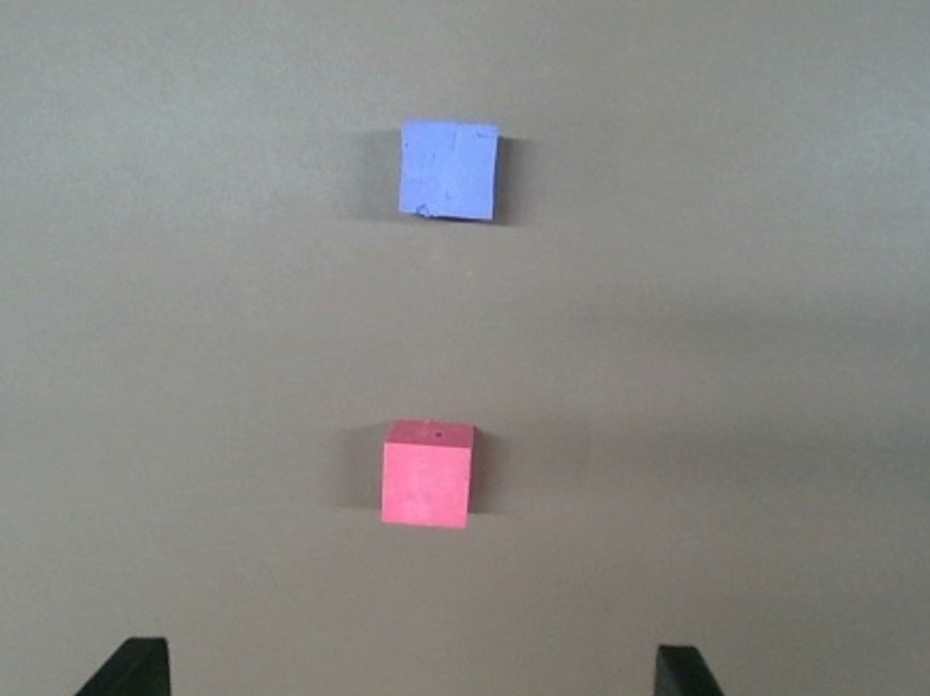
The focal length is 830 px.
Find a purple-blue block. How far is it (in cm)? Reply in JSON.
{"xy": [446, 158], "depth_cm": 52.7}
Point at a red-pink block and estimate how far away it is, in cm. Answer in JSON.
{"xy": [427, 455], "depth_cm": 56.9}
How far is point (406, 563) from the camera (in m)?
0.647
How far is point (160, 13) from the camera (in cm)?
57.0
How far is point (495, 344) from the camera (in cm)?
60.9
